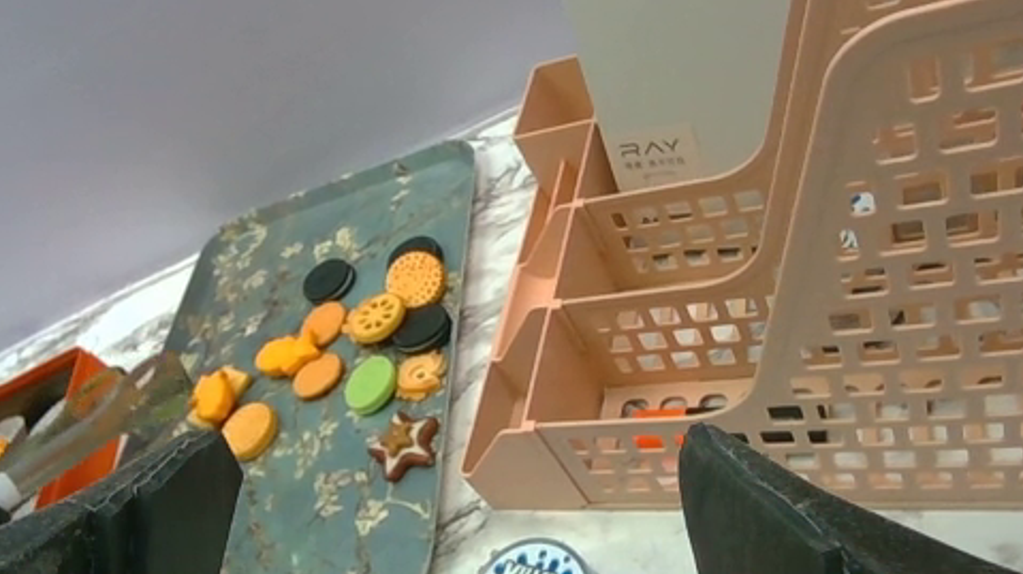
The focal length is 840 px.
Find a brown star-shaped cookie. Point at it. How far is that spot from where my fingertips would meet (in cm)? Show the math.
Where the fingertips would meet: at (447, 449), depth ≈ 14.9 cm
Brown star-shaped cookie: at (404, 444), depth ≈ 55.3 cm
Ahead = object depth - fingertip depth = 55.3 - 14.9 = 40.4 cm
Right of the fingertips ≈ -4.4 cm
Down from the fingertips ≈ 5.0 cm
Straight-line distance = √(ahead² + right² + down²) = √(40.4² + (-4.4)² + 5.0²) = 40.9 cm
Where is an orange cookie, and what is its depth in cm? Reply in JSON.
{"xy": [415, 278], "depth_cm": 64.6}
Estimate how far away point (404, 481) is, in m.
0.551
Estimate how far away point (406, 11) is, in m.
0.712
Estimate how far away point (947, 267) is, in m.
0.281
